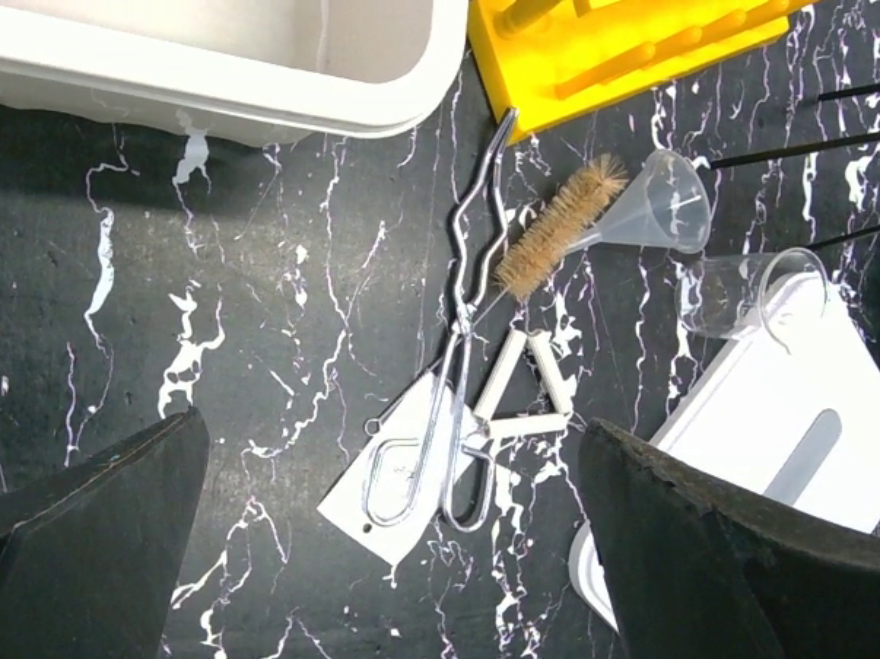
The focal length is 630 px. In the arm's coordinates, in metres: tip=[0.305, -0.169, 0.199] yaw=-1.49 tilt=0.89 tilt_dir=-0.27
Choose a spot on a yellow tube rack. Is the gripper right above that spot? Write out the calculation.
Yellow tube rack: pixel (574, 54)
Going straight down, the gripper lands at: (250, 373)
Gap right in the image ≈ 0.175 m
Gap up in the image ≈ 0.175 m
Image right, in the arm's axes = (cos(yaw), sin(yaw)) = (cos(-1.49), sin(-1.49)) = (0.081, -0.997)
Image up, in the arm's axes = (-sin(yaw), cos(yaw)) = (0.997, 0.081)
Move = gap right × image right + gap up × image up = 0.175 × (0.081, -0.997) + 0.175 × (0.997, 0.081) = (0.189, -0.160) m
Target = tip + move = (0.305, -0.169) + (0.189, -0.160) = (0.494, -0.329) m
Distance to move = √(0.189² + (-0.160)²) = 0.248 m
Lined up (within 0.02 m)? 0.248 ≥ 0.02, so no
